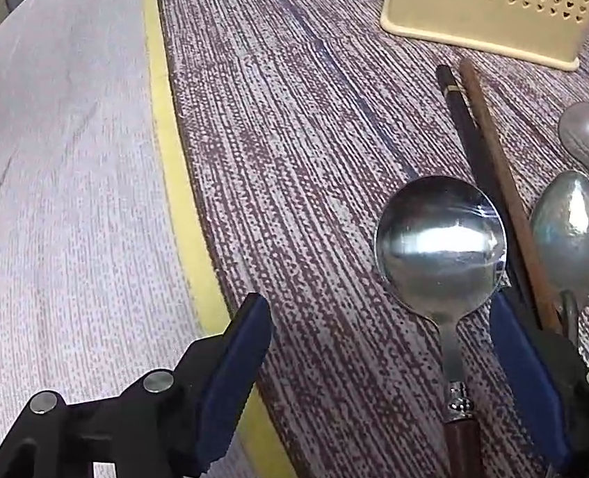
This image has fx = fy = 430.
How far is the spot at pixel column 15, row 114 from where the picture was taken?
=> 20.1 centimeters
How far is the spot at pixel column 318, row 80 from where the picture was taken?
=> 20.2 centimeters
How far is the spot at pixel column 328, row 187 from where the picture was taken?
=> 16.4 centimeters
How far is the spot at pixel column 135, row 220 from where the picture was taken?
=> 15.9 centimeters
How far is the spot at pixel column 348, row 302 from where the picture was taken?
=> 13.8 centimeters
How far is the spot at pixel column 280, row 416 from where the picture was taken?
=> 11.8 centimeters
